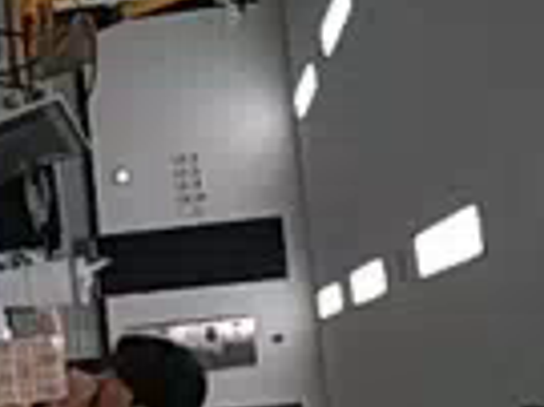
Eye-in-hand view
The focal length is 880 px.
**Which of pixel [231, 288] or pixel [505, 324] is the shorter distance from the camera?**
Pixel [505, 324]

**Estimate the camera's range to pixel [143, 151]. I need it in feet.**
Roughly 25.6 ft

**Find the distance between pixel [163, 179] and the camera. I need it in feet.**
Roughly 25.7 ft

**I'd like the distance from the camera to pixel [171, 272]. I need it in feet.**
Roughly 25.6 ft

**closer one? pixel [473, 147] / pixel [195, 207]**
Pixel [473, 147]

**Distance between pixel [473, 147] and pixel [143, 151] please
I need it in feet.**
Roughly 11.4 ft

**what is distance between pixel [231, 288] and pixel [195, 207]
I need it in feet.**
Roughly 2.6 ft

